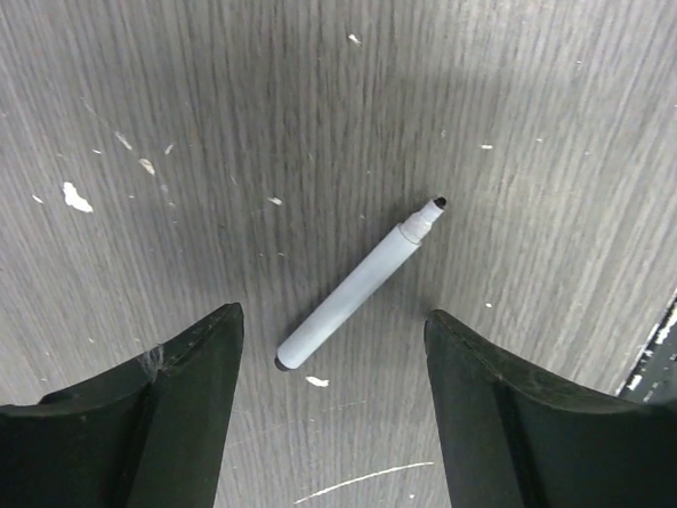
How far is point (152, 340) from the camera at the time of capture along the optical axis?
16.9 cm

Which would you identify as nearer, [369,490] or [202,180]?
[202,180]

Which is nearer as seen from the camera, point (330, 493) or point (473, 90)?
point (473, 90)

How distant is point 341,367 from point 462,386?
71mm

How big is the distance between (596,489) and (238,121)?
109 mm

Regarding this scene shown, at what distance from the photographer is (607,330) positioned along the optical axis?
0.15 metres

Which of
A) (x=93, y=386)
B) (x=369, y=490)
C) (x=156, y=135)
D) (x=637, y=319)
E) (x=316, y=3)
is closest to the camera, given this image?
(x=93, y=386)

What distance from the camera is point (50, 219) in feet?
0.47

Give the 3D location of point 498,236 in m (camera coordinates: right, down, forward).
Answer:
(0.048, -0.005, 0.134)

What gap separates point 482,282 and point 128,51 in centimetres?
12.0

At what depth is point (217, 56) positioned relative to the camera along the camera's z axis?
111 millimetres

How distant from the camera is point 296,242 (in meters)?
0.14

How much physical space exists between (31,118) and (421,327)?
0.444 ft

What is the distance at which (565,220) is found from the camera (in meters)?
0.13

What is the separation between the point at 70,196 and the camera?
137 mm

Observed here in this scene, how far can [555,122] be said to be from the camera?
0.376 ft

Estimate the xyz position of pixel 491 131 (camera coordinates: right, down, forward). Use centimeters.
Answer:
(4.0, -3.2, 11.7)

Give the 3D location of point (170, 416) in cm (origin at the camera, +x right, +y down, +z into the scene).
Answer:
(-3.3, 3.2, 8.7)

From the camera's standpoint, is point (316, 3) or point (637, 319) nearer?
point (316, 3)

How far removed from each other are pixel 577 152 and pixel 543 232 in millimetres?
25

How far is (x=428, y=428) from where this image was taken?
7.38 inches

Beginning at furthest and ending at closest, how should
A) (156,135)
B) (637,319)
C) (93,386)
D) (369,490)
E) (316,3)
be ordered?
1. (369,490)
2. (637,319)
3. (156,135)
4. (316,3)
5. (93,386)

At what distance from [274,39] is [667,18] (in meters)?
0.09
